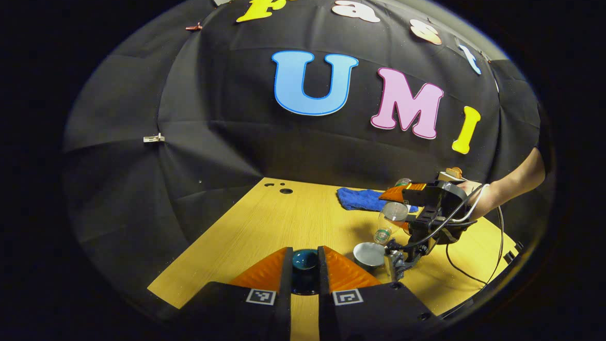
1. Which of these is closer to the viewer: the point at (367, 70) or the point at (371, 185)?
the point at (367, 70)
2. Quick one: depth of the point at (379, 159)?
approximately 0.678m
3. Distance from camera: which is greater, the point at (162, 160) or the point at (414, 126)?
the point at (414, 126)
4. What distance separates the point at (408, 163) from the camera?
approximately 0.669m
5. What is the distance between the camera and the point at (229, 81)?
approximately 0.546m
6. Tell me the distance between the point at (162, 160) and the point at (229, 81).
approximately 0.465m
